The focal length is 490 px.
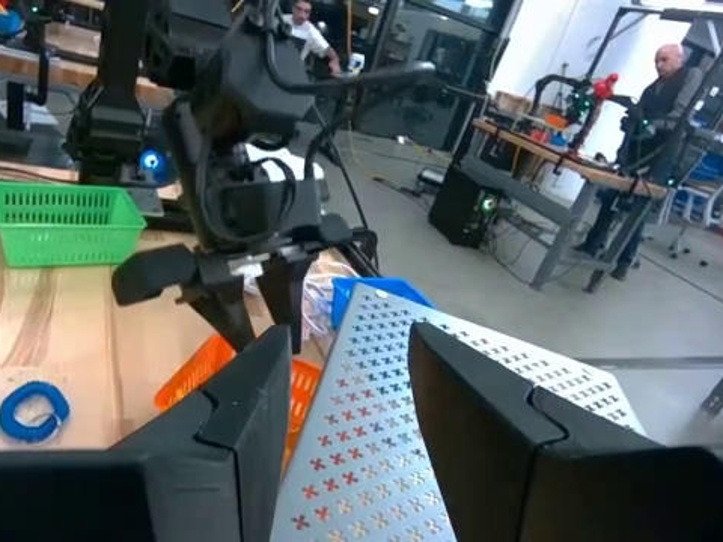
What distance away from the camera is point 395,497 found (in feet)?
0.785

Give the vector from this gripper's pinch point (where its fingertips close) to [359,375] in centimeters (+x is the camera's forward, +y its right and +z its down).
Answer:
(20.5, -0.2, 4.9)

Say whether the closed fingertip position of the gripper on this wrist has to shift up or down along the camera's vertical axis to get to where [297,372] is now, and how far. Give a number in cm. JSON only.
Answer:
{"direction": "down", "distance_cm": 7.1}

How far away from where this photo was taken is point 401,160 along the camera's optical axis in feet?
18.421

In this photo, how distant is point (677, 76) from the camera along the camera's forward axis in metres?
3.184

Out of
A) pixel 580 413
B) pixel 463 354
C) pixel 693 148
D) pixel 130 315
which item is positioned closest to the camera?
pixel 580 413

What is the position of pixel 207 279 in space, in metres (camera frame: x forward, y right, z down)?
(0.322, -0.104, 0.006)

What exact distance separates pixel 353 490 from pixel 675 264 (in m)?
6.050

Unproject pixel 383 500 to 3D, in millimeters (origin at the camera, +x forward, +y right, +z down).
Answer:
(235, 10, 110)

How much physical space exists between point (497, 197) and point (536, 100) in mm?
709

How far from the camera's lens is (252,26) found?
0.957ft

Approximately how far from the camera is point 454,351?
0.301ft

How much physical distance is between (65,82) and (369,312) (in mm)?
1381

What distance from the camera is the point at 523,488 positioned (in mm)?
65

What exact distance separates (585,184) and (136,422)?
3.443 m

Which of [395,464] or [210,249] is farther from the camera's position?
[210,249]

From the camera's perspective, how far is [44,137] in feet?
8.082

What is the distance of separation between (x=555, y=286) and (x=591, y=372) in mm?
3464

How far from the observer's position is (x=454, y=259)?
3.493m

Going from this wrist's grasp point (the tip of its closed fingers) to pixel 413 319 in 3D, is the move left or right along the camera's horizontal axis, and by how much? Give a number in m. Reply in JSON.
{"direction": "right", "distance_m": 0.040}

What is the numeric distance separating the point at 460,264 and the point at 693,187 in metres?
3.460

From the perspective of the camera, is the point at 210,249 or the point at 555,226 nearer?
the point at 210,249

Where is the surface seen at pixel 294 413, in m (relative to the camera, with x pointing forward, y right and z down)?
(0.433, -0.060, 0.127)

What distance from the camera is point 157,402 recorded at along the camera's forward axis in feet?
1.123

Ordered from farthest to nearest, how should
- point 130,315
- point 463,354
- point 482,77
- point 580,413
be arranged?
point 482,77 > point 130,315 > point 463,354 > point 580,413

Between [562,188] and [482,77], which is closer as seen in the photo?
[562,188]

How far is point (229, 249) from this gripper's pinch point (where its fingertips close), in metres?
0.250
